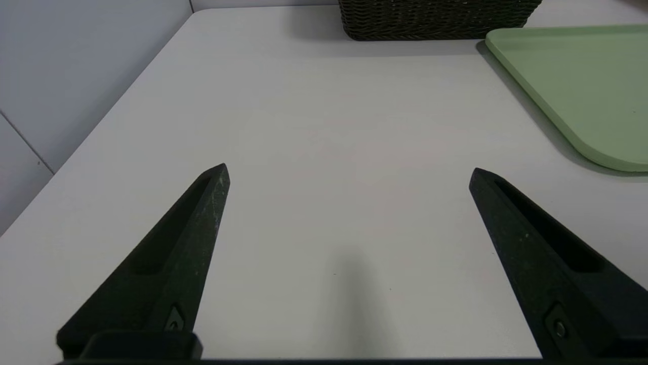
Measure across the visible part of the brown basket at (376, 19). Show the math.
Real span ≈ 23.5 cm
Edge pixels: (342, 20), (526, 20)
Span in the image = 526 − 342 = 184 px
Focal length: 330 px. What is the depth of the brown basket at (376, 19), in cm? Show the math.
Depth = focal length × real span / span in the image = 330 × 23.5 / 184 = 42.1 cm
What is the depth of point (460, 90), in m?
0.340
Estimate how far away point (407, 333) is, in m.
0.169
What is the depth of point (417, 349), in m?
0.163
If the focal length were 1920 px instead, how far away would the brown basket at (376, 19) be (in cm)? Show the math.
Depth = focal length × real span / span in the image = 1920 × 23.5 / 184 = 245.2 cm
